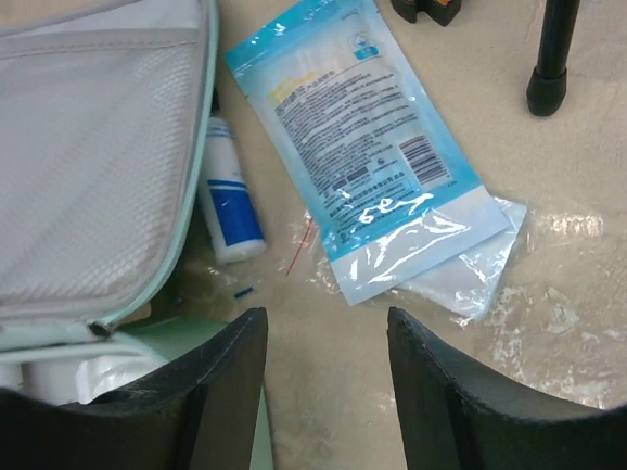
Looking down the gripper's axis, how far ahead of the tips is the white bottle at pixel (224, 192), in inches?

4.1

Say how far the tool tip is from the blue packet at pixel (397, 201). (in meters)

0.103

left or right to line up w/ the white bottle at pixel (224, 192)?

left

